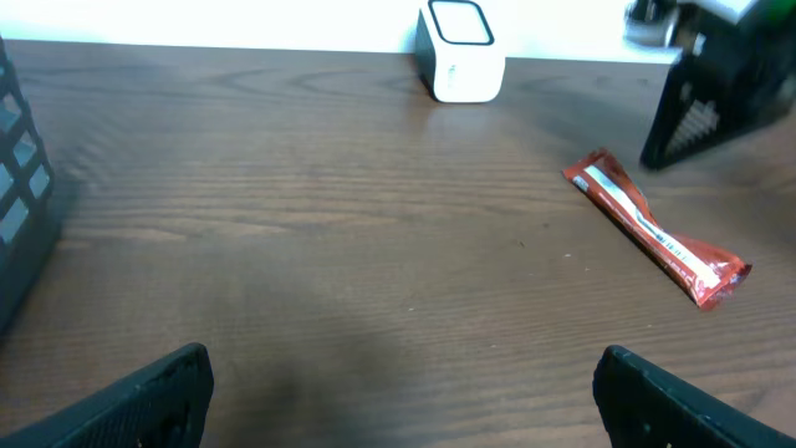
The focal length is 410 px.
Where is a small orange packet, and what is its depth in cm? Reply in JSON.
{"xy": [703, 268], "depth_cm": 31.9}
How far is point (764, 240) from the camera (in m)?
0.382
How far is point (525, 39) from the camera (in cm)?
62.7
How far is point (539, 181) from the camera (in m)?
0.401
